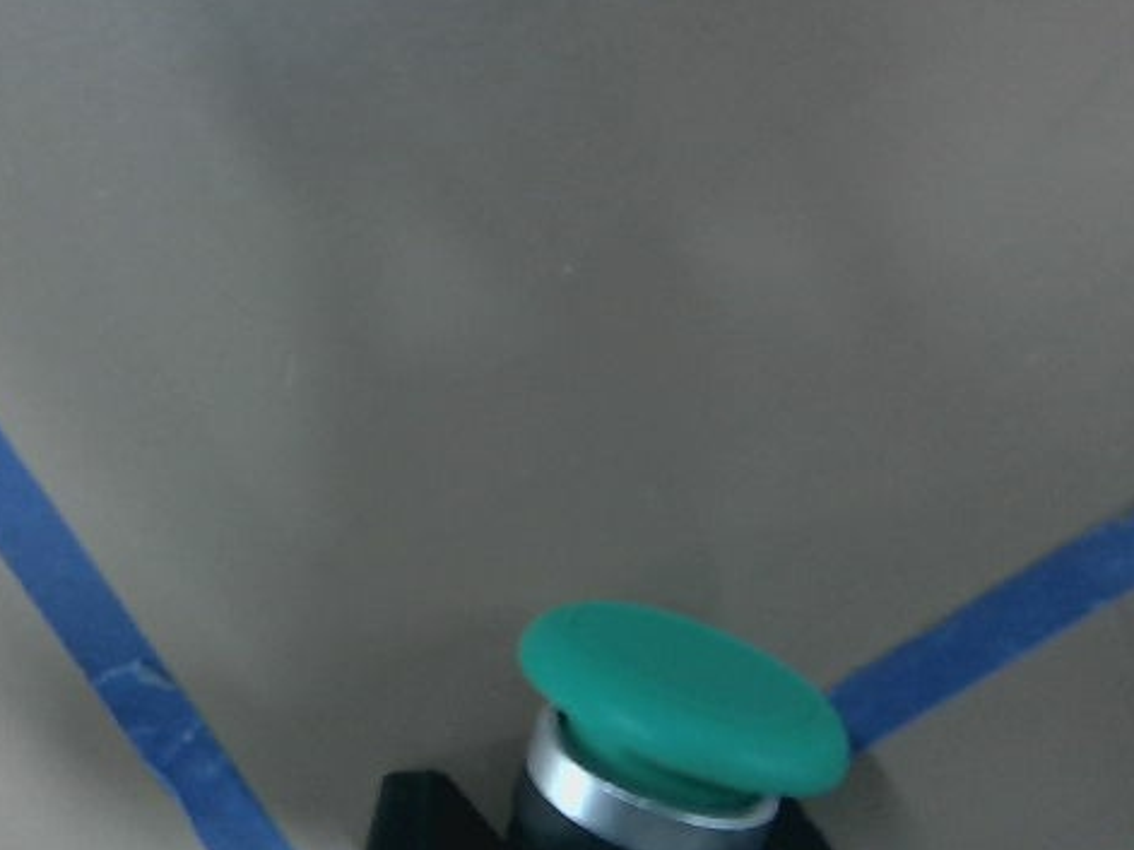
est. length of the green button: 3.9 cm
